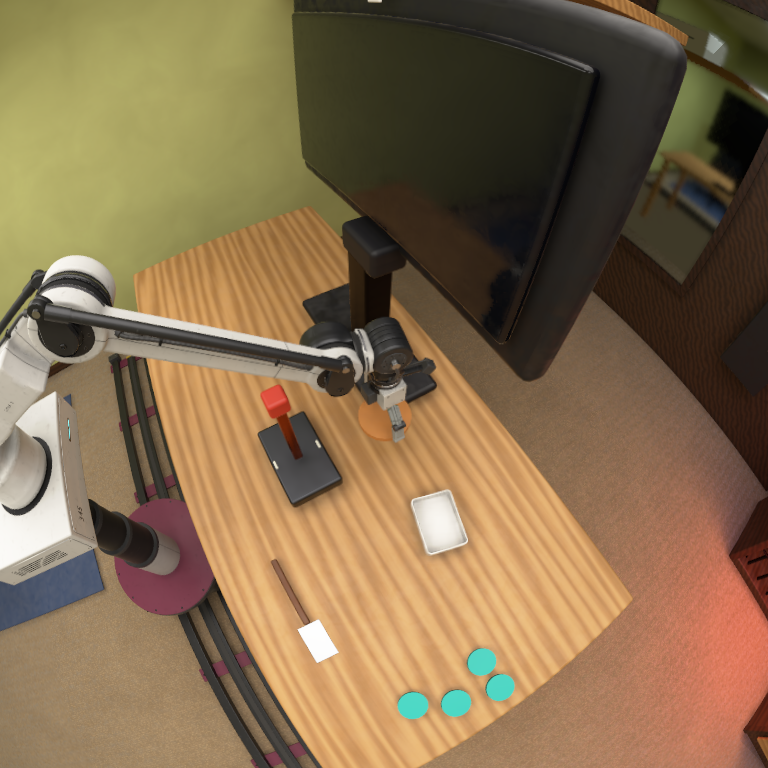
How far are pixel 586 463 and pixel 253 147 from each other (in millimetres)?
2404

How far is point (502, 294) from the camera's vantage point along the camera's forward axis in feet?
1.901

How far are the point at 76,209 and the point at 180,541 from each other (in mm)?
1681

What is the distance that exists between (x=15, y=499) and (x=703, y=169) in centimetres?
291.3

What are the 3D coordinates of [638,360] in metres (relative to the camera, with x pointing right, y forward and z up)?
(1.645, 2.192, 0.152)

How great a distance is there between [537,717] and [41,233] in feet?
10.567

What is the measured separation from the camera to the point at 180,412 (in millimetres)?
1043

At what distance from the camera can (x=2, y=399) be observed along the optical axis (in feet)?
1.308

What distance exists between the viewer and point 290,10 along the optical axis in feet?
4.126

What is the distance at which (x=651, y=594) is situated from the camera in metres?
1.404

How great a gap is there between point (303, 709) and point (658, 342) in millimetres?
2707

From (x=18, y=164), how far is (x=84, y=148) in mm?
352

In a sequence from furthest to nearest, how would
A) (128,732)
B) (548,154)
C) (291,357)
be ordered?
1. (128,732)
2. (291,357)
3. (548,154)

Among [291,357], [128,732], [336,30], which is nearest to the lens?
[291,357]

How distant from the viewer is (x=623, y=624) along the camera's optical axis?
1.338 m

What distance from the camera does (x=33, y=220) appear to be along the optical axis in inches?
51.51

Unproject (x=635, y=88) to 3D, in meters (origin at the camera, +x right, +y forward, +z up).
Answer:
(0.251, 0.260, 0.295)

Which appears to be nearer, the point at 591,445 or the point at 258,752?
the point at 258,752

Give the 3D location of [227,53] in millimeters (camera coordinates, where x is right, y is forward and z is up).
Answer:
(-737, 1301, 1556)

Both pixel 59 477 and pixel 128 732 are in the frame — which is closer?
pixel 59 477

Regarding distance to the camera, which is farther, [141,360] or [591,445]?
[141,360]

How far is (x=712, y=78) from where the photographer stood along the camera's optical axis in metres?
1.035

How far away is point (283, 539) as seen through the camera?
2.837 feet
